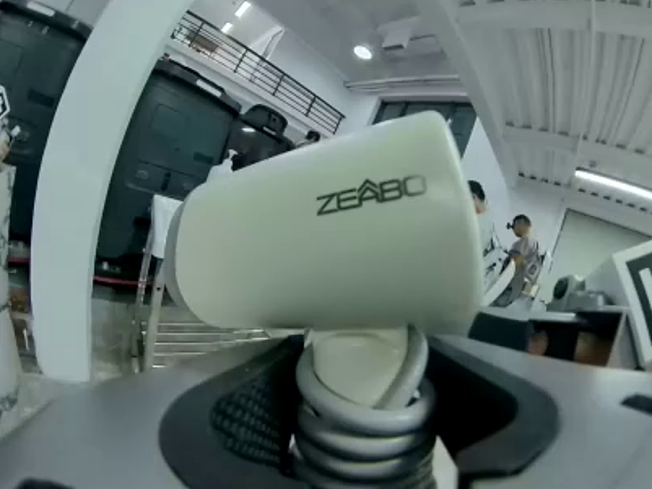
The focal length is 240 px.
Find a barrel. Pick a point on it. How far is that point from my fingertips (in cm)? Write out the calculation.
Where the fingertips would meet: at (378, 328), depth ~ 11.0 cm
Barrel: at (329, 231), depth ~ 8.1 cm
Forward = object depth - fingertip depth = 8.1 - 11.0 = -2.9 cm
Right of the fingertips ~ -1.9 cm
Down from the fingertips ~ -4.8 cm
Distance = sqrt(forward**2 + right**2 + down**2) = sqrt((-2.9)**2 + (-1.9)**2 + (-4.8)**2) = 5.9 cm
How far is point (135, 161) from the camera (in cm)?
81.5
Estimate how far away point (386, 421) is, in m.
0.068
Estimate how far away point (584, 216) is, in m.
3.912
